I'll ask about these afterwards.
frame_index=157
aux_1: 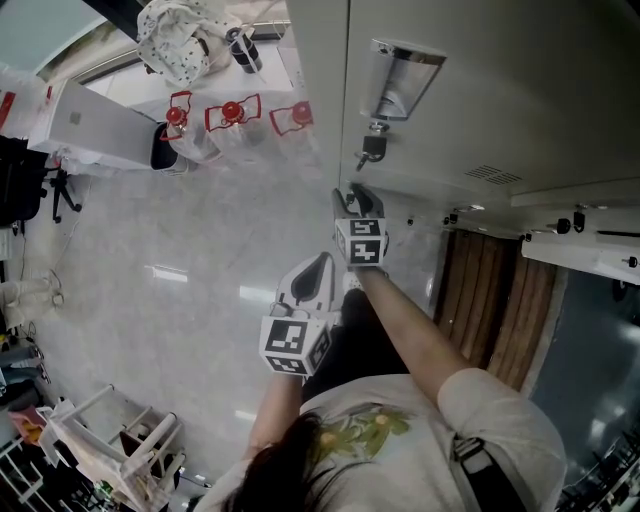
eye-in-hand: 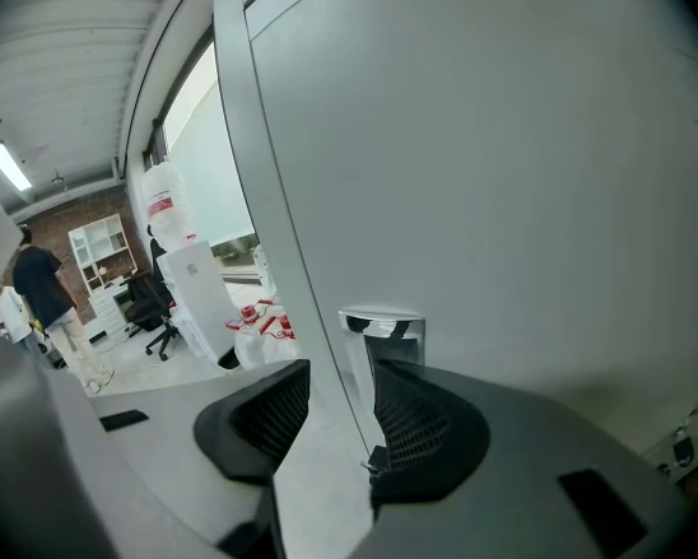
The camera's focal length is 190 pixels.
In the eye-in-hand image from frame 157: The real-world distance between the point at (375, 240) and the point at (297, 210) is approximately 4.1 cm.
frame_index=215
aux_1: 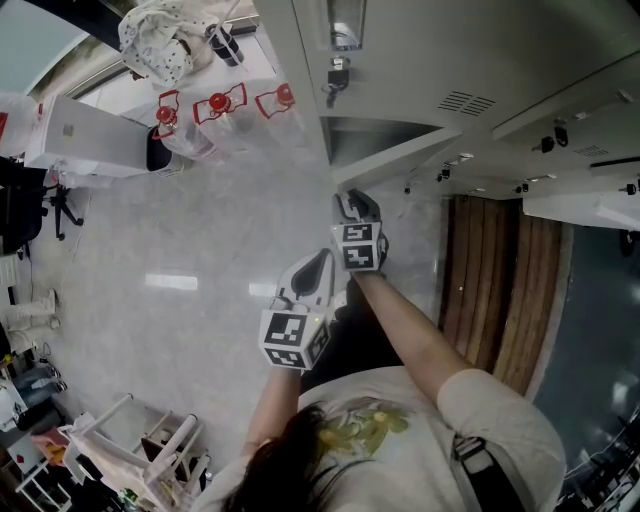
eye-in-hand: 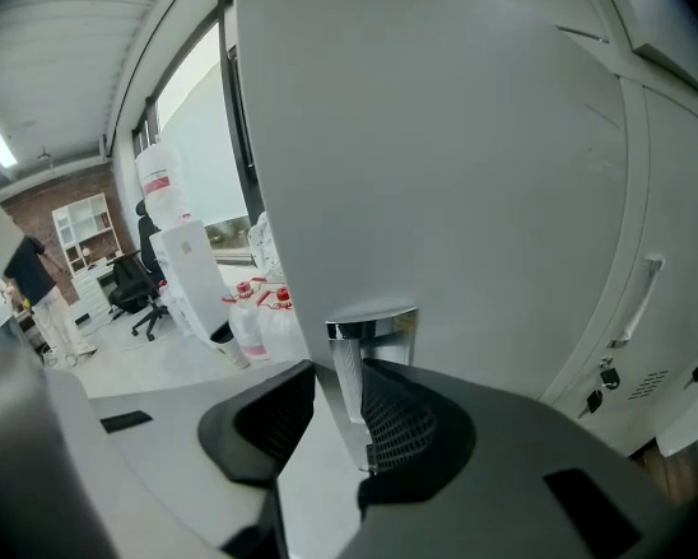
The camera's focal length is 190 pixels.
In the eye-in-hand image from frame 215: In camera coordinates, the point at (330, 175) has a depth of 7.5 cm.
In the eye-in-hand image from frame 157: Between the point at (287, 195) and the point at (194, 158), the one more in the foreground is the point at (287, 195).
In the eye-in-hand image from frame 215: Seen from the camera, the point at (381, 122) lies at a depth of 6.6 cm.
